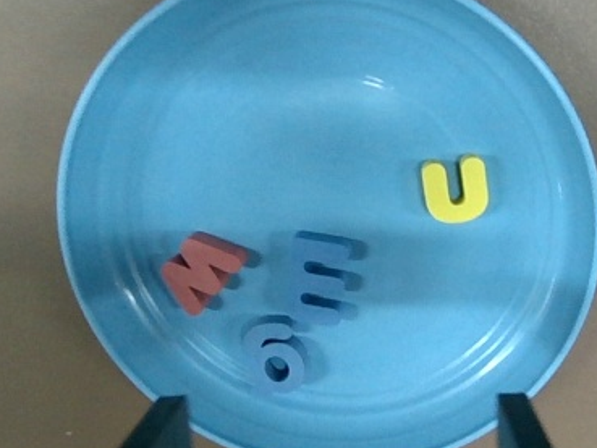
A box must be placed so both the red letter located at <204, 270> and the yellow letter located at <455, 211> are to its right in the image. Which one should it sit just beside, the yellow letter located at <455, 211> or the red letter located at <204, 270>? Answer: the red letter
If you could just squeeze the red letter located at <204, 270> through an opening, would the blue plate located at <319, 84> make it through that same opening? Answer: no
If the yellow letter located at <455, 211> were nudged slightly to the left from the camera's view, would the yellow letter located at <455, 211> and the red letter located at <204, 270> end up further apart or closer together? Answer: closer together
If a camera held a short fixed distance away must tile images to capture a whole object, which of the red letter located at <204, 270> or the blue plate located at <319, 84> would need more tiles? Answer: the blue plate
